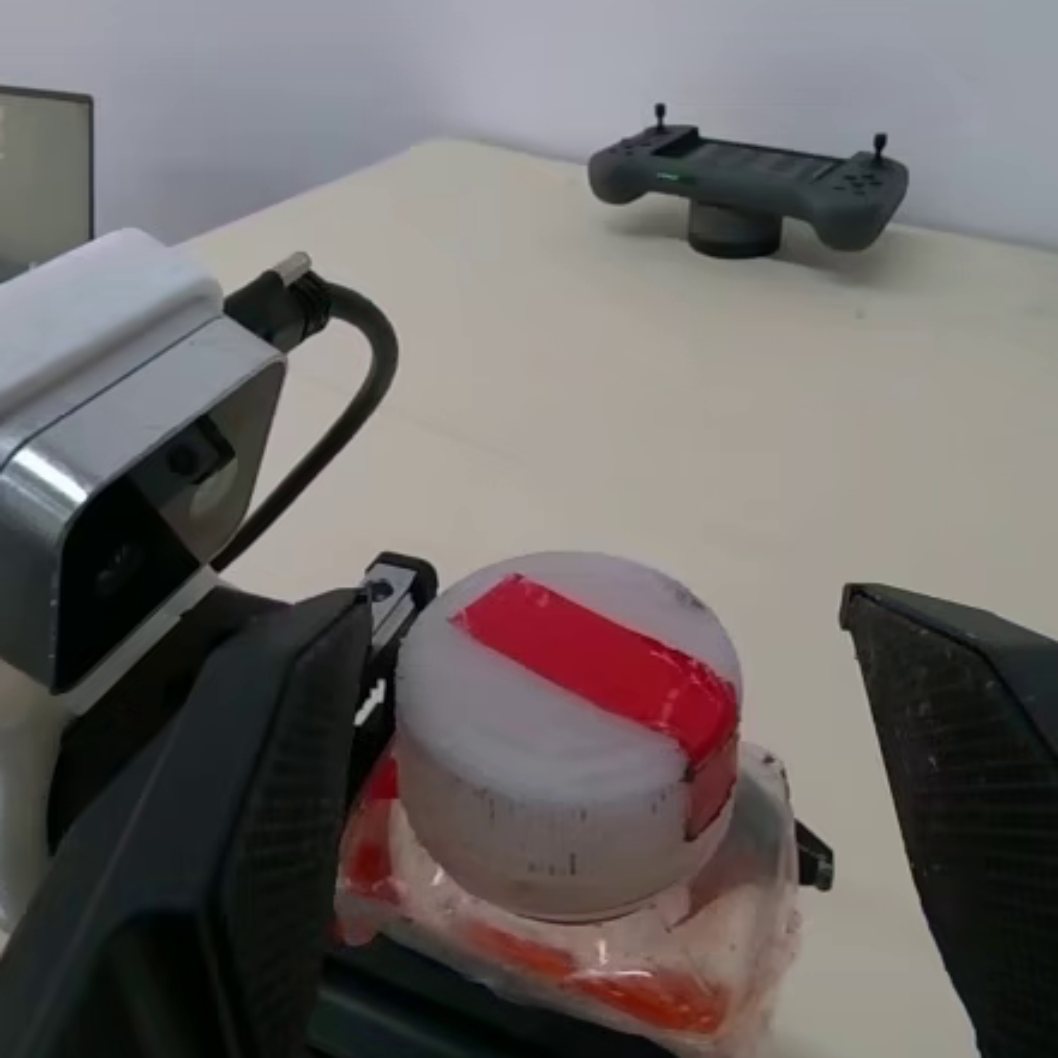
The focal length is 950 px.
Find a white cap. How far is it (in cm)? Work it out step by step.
Position in the image: (555, 675)
Edge pixels: (568, 555), (568, 920)
Span in the image = 920 - 555 = 365 px
True span ~ 4.2 cm
Depth = focal length * true span / span in the image = 950 * 4.2 / 365 = 10.9 cm
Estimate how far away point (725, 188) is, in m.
0.611
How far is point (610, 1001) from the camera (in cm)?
11.3
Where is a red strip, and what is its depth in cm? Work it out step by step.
Position in the image: (608, 663)
Edge pixels: (507, 577), (733, 782)
Span in the image = sqrt((733 - 507)**2 + (782 - 577)**2) = 305 px
True span ~ 3.5 cm
Depth = focal length * true span / span in the image = 950 * 3.5 / 305 = 10.9 cm
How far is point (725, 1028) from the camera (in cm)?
11.4
